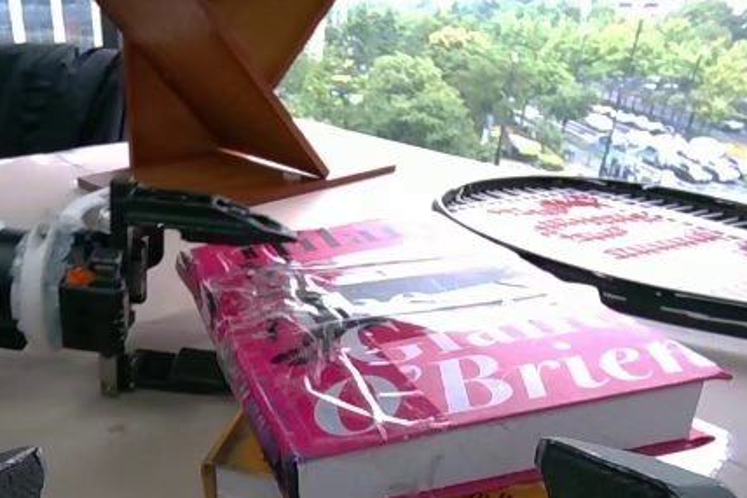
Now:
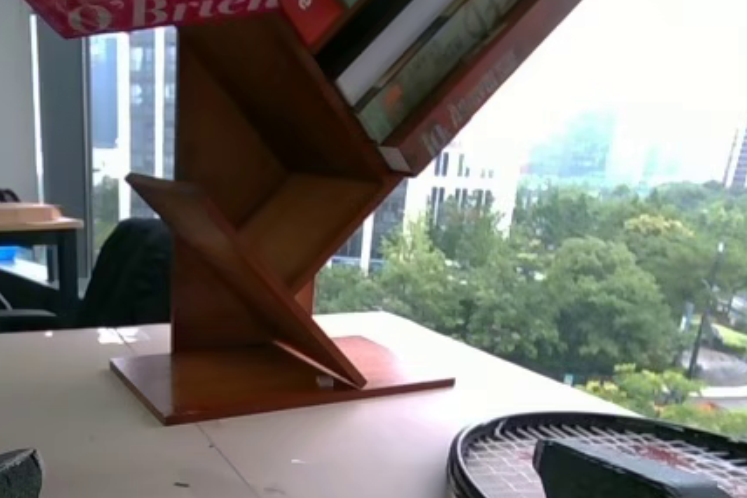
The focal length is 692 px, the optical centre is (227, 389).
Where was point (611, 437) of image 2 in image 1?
[543, 193]
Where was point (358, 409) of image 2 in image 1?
[327, 196]
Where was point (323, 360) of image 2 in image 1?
[285, 157]
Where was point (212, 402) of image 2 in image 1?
hidden
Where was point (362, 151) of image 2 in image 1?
out of view
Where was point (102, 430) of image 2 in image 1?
hidden
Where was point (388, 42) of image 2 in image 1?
out of view
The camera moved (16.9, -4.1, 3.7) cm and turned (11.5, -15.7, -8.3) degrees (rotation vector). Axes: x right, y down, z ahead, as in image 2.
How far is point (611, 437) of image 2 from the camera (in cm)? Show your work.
Match in image 1: (543, 193)
Lens distortion: small
Corrected for the turn = (543, 193) rotated by (-11.5, 15.7, 8.3) degrees = (817, 384)
Shift in x = 817 - 611 = 206 px
Pixels from centre = 817 - 227 = 590 px
Depth = (focal length · move right - pixels from centre · move ahead) / shift = (692 · 16.9 - 590 · 3.7) / 206 = (11694.8 - 2183) / 206 = 9511.8 / 206 = 46.2 cm
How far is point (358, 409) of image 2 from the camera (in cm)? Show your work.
Match in image 1: (327, 196)
Lens distortion: small
Corrected for the turn = (327, 196) rotated by (-11.5, 15.7, 8.3) degrees = (546, 361)
Shift in x = 546 - 358 = 188 px
Pixels from centre = 546 - 227 = 319 px
Depth = (focal length · move right - pixels from centre · move ahead) / shift = (692 · 16.9 - 319 · 3.7) / 188 = (11694.8 - 1180.3) / 188 = 10514.5 / 188 = 55.9 cm
